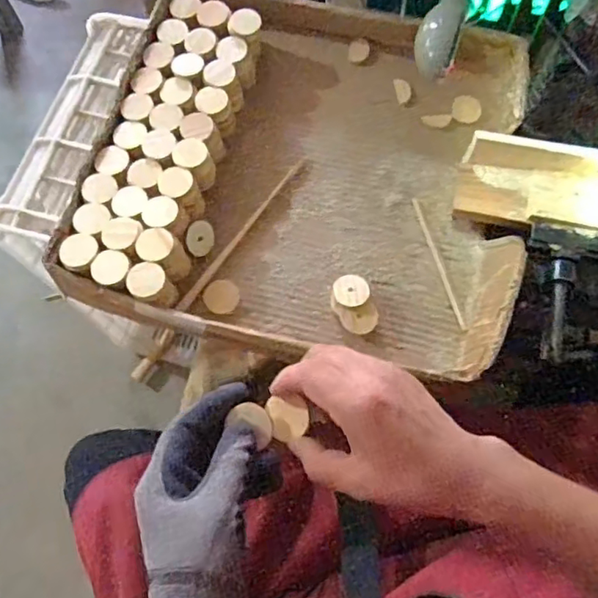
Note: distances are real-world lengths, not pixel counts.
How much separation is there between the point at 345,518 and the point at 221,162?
15.08 inches

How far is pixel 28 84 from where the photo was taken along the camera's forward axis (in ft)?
4.911

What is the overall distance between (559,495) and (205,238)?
385mm

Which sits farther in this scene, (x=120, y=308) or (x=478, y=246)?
(x=478, y=246)

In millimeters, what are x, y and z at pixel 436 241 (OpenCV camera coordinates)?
(143, -60, 615)

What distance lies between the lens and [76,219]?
1.847 feet

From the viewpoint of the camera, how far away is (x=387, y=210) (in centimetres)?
61.6

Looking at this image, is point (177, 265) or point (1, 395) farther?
point (1, 395)

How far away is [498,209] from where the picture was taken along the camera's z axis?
59.2 cm

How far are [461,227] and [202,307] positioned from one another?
28.6cm

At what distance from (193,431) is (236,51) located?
42.7cm

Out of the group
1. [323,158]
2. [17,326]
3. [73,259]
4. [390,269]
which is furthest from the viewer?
[17,326]

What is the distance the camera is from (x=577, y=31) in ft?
2.081

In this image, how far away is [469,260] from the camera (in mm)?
611

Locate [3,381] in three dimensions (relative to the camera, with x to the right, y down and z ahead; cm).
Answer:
(-56.6, 15.6, 111.7)

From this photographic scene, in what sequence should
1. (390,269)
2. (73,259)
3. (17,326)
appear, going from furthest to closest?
(17,326) > (390,269) > (73,259)

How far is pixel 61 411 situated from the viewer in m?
1.133

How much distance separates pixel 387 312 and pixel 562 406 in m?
0.213

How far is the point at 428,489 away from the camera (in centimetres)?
36.5

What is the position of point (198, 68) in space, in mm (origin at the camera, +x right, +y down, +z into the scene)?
(-111, -254, 629)

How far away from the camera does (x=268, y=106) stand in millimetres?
673

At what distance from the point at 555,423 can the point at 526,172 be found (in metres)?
0.264

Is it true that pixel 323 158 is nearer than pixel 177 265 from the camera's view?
No
